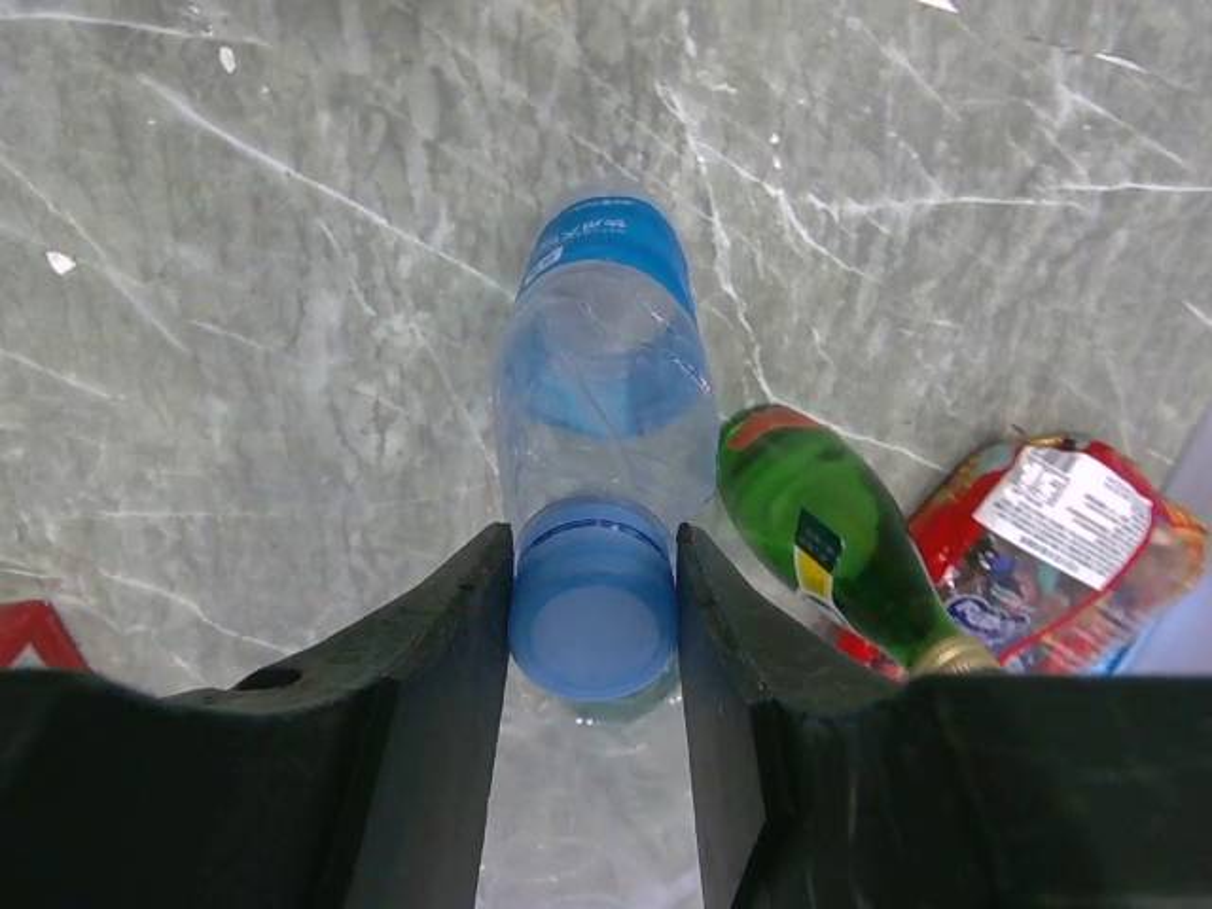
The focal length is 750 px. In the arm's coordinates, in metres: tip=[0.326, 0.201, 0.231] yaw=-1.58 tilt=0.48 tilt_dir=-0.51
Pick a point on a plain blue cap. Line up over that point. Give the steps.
Plain blue cap: pixel (595, 623)
Where the gripper would land: (593, 542)
Offset right in the picture ≈ -0.004 m
Offset up in the picture ≈ -0.003 m
Picture right, in the arm's axes = (cos(yaw), sin(yaw)) = (cos(-1.58), sin(-1.58)) = (-0.009, -1.000)
Picture up, in the arm's axes = (-sin(yaw), cos(yaw)) = (1.000, -0.009)
Move = offset right × picture right + offset up × picture up = -0.004 × (-0.009, -1.000) + (-0.003) × (1.000, -0.009) = (-0.003, 0.004) m
Goal = tip + move = (0.326, 0.201) + (-0.003, 0.004) = (0.323, 0.205) m
Length of the move = √((-0.003)² + 0.004²) = 0.005 m
Lined up before the move (within 0.02 m)? 0.005 < 0.02, so yes
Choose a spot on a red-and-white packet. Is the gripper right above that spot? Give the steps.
Red-and-white packet: pixel (1051, 529)
Where the gripper would land: (593, 542)
Offset right in the picture ≈ 0.283 m
Offset up in the picture ≈ -0.135 m
Picture right, in the arm's axes = (cos(yaw), sin(yaw)) = (cos(-1.58), sin(-1.58)) = (-0.009, -1.000)
Picture up, in the arm's axes = (-sin(yaw), cos(yaw)) = (1.000, -0.009)
Move = offset right × picture right + offset up × picture up = 0.283 × (-0.009, -1.000) + (-0.135) × (1.000, -0.009) = (-0.138, -0.282) m
Goal = tip + move = (0.326, 0.201) + (-0.138, -0.282) = (0.188, -0.081) m
Length of the move = √((-0.138)² + (-0.282)²) = 0.314 m
Lined up (within 0.02 m)? 0.314 ≥ 0.02, so no
